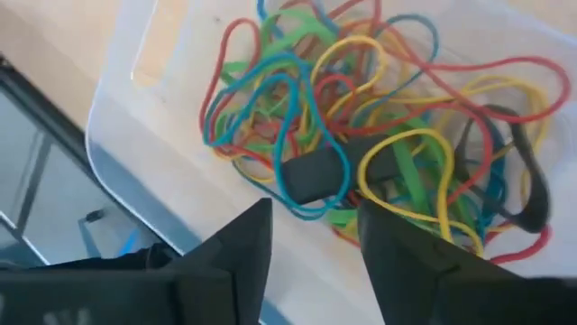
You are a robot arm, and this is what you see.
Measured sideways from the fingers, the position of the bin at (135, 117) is 12.7 centimetres left.
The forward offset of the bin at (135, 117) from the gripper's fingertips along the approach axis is 12.5 centimetres.
